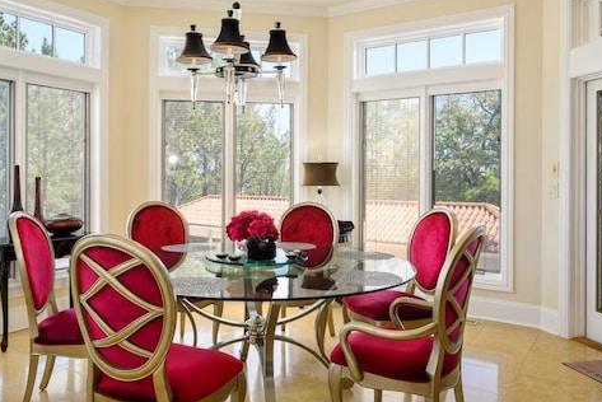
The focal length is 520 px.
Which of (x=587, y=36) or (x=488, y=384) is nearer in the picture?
(x=488, y=384)

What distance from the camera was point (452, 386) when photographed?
2405mm

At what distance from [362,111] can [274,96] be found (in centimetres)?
91

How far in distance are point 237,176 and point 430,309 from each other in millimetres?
2837

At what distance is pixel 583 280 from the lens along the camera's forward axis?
13.9 feet

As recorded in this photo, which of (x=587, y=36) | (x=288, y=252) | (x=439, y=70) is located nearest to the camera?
(x=288, y=252)

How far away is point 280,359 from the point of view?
3.67 meters

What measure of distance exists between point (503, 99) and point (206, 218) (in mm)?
2991

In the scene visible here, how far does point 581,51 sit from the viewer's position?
4.05 metres

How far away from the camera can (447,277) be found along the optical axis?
86.9 inches

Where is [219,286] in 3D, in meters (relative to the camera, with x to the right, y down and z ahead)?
(-0.38, 0.40, 2.43)

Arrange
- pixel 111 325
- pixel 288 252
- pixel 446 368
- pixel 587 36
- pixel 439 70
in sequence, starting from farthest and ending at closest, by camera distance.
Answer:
pixel 439 70 > pixel 587 36 > pixel 288 252 > pixel 446 368 > pixel 111 325

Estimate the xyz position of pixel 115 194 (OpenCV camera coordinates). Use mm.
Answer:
(-1786, -67, 4952)

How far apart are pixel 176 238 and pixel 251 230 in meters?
1.24

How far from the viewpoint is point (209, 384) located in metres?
2.08

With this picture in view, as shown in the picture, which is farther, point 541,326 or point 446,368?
point 541,326

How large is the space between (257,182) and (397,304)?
274cm

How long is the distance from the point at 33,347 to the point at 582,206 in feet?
13.0

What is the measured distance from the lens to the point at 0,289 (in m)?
3.81

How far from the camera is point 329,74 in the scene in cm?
543

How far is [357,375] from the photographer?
2400mm

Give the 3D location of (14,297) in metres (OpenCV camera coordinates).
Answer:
(-2.34, 0.78, 4.18)

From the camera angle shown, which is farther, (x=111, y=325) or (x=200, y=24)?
(x=200, y=24)
